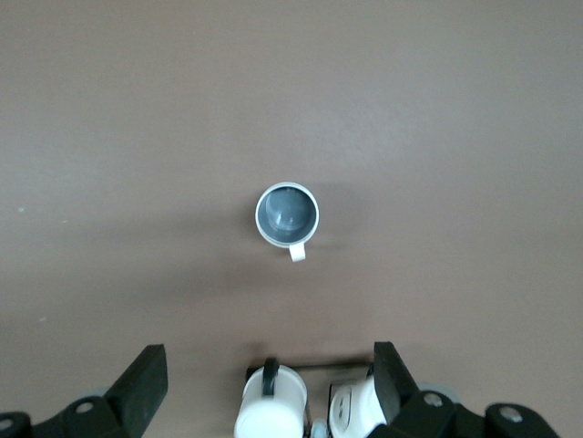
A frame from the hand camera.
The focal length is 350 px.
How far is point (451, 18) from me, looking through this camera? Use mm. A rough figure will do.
Maybe 500 millimeters.
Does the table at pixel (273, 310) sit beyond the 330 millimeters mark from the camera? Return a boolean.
true
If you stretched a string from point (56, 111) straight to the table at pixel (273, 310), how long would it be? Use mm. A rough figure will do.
Roughly 455 millimeters in a straight line.
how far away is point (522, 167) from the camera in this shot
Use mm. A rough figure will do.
About 528 millimeters.
